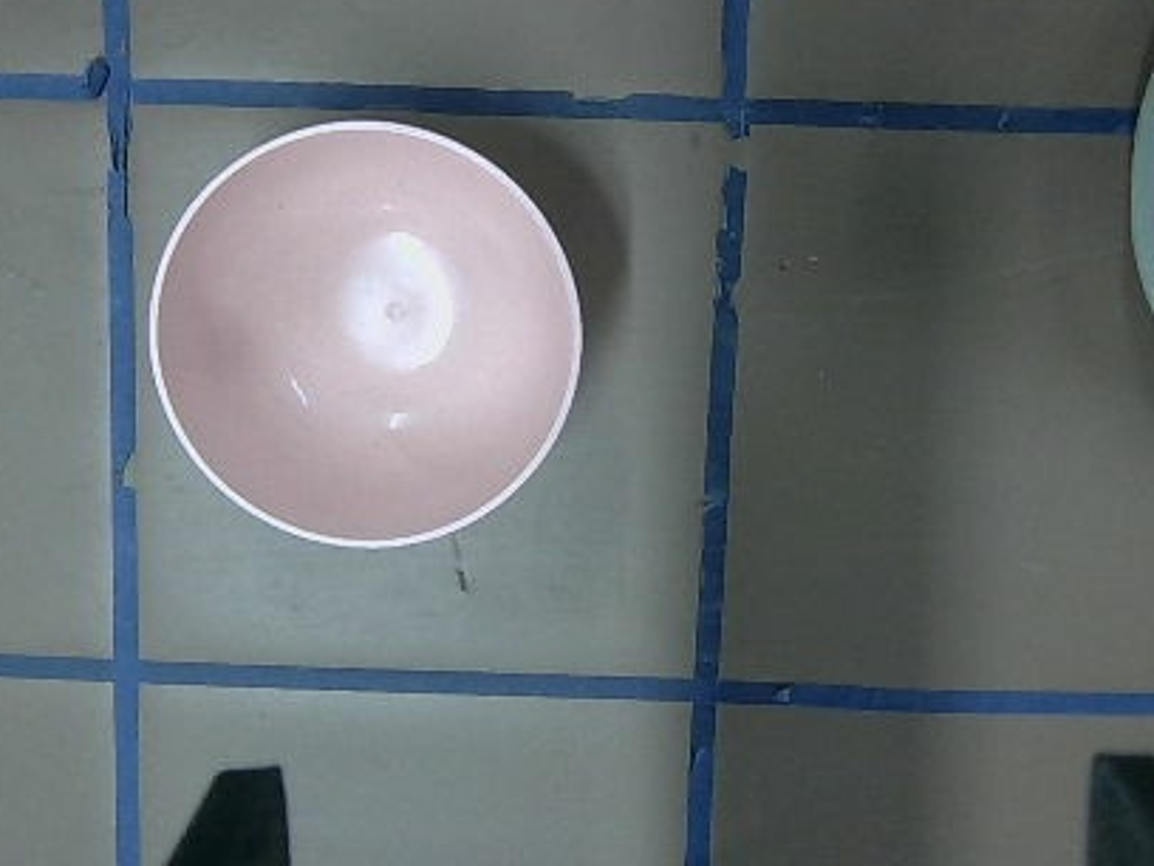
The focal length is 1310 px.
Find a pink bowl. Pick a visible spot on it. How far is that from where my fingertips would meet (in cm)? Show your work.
Where the fingertips would meet: pixel (677, 798), depth ≈ 16.0 cm
Pink bowl: pixel (363, 315), depth ≈ 50.7 cm
Forward = object depth − fingertip depth = 50.7 − 16.0 = 34.7 cm
Right of the fingertips ≈ -9.5 cm
Down from the fingertips ≈ -6.2 cm
Distance = √(forward² + right² + down²) = √(34.7² + (-9.5)² + (-6.2)²) = 36.5 cm
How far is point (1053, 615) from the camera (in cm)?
53.2
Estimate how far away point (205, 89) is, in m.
0.50
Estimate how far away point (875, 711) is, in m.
0.54
